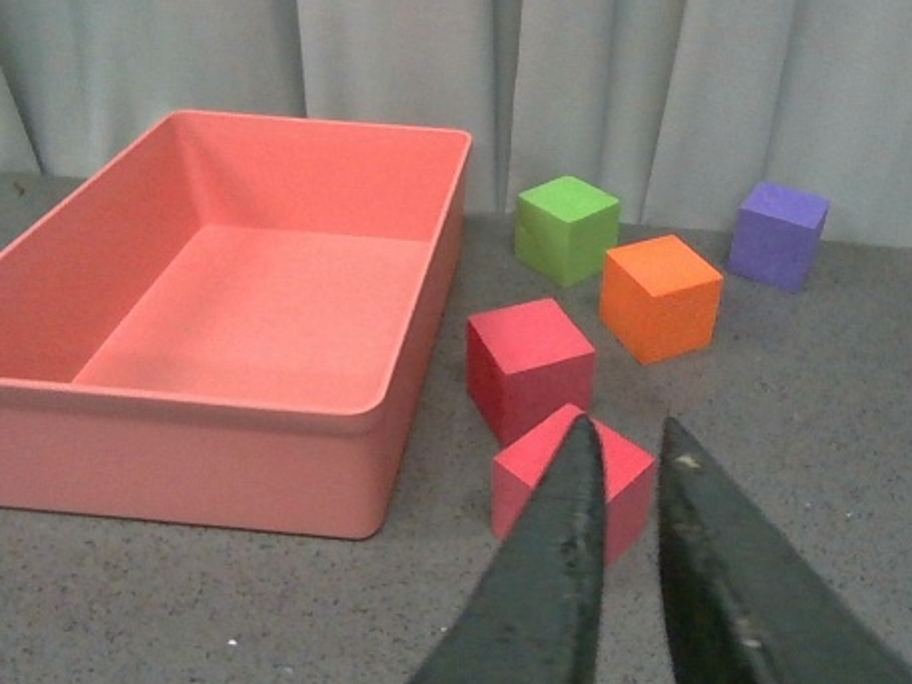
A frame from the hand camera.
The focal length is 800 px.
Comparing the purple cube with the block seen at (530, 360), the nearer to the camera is the block.
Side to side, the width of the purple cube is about six centimetres.
